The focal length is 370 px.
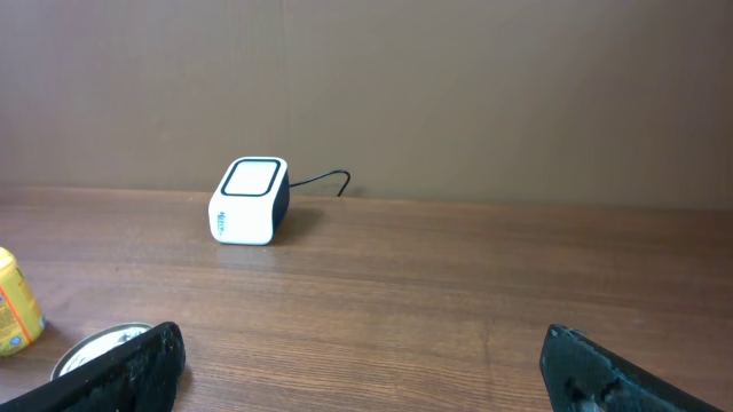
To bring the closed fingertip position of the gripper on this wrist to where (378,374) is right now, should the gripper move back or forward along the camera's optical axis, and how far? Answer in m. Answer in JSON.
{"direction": "forward", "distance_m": 0.217}

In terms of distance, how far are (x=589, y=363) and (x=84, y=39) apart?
806 mm

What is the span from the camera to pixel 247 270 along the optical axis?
45.5cm

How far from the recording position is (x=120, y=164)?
704mm

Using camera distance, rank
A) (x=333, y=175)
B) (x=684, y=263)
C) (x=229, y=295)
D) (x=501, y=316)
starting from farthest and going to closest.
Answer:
(x=333, y=175)
(x=684, y=263)
(x=229, y=295)
(x=501, y=316)

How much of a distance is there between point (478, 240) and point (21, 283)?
0.502 metres

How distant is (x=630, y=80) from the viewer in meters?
0.531

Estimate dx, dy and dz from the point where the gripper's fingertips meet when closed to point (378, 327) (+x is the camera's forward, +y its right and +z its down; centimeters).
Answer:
(26.8, 1.5, 8.6)

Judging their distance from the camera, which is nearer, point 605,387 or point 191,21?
point 605,387

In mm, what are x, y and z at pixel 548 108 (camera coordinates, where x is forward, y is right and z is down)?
(562, 281, -147)

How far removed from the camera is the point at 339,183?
66.1 centimetres

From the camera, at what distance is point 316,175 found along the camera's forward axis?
2.168 ft

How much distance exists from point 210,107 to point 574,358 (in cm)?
66.6

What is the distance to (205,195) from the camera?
26.56 inches

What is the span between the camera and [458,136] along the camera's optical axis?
23.56 inches

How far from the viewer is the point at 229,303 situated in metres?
0.399

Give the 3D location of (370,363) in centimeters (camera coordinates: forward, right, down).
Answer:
(32.4, 0.6, 13.9)

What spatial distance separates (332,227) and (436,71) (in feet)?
0.929

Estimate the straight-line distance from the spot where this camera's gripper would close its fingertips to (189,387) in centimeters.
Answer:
27.8

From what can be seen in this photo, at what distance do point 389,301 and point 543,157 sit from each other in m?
0.372

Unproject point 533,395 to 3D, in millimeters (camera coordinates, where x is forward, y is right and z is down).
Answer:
(291, 134, 151)

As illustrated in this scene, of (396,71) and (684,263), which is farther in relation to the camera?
(396,71)

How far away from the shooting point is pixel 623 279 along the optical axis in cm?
42.3

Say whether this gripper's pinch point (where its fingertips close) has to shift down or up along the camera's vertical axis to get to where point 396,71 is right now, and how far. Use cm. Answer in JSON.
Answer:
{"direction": "up", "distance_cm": 24.0}

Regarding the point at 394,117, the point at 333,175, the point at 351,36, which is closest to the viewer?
the point at 351,36

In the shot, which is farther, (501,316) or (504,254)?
(504,254)

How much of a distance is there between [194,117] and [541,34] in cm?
56.8
